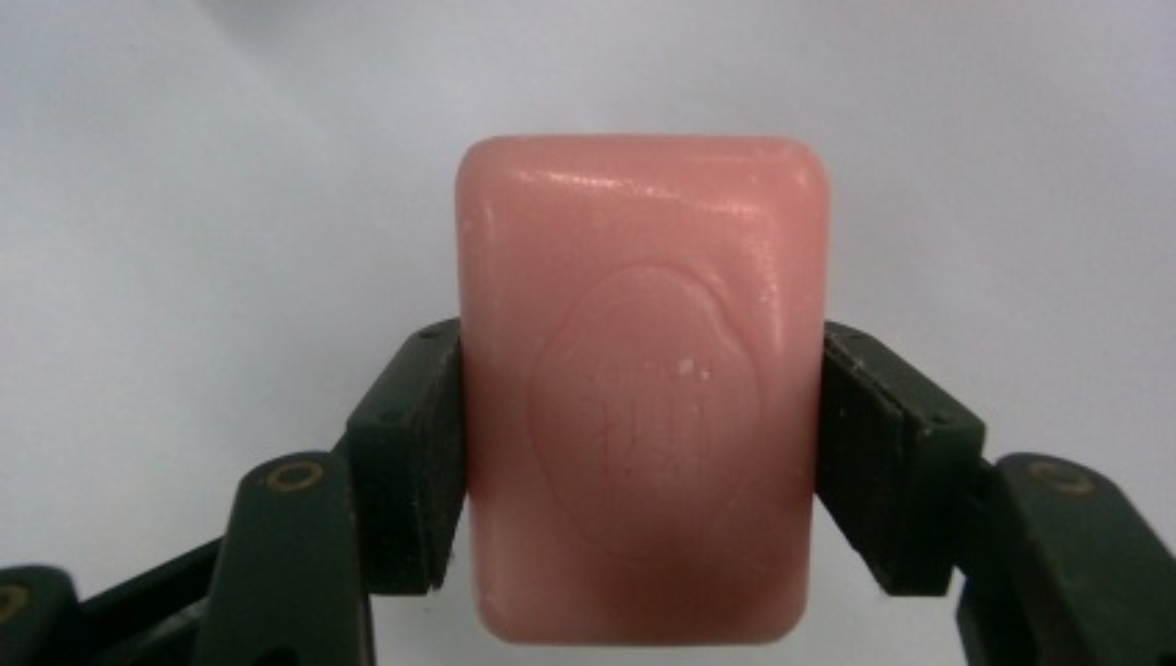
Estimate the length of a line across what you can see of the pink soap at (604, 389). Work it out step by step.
True span ≈ 4.5 cm
Endpoints: (467, 389), (816, 389)
Span in the image = 816 - 467 = 349 px
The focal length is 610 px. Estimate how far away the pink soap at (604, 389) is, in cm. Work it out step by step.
Depth = focal length * true span / span in the image = 610 * 4.5 / 349 = 7.9 cm
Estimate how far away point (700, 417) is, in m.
0.076
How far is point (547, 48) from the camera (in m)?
0.146
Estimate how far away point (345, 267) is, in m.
0.151
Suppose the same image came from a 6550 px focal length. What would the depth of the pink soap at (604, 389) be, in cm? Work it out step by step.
Depth = focal length * true span / span in the image = 6550 * 4.5 / 349 = 84.5 cm
